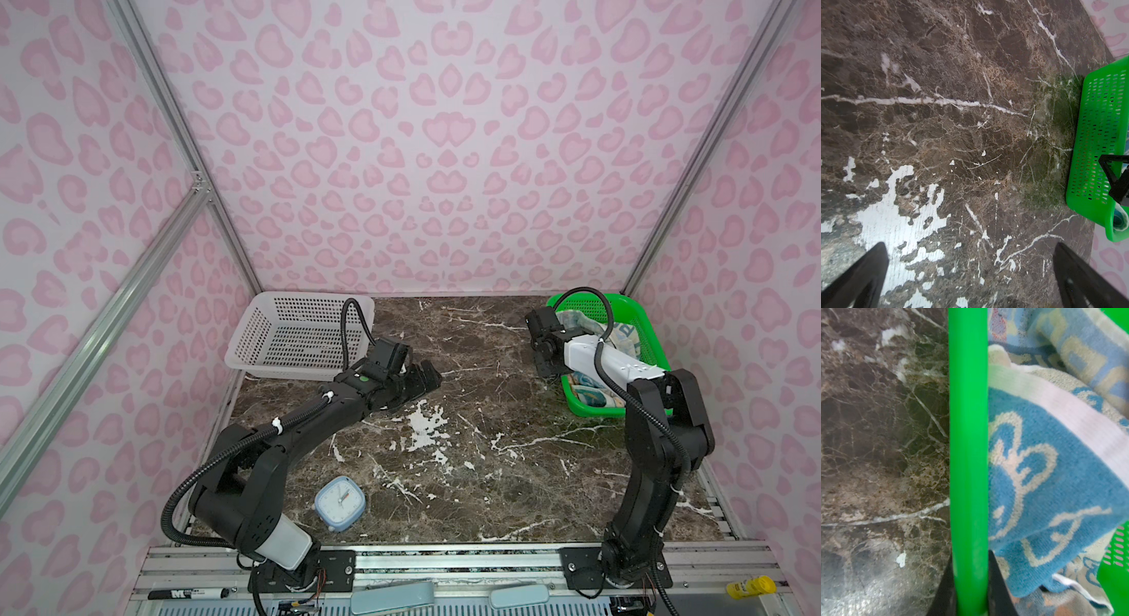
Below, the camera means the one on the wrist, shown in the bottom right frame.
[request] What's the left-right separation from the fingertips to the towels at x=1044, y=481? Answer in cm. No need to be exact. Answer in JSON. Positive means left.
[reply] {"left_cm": -4}
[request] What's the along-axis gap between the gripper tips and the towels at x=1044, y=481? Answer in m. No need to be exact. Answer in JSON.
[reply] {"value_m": 0.01}
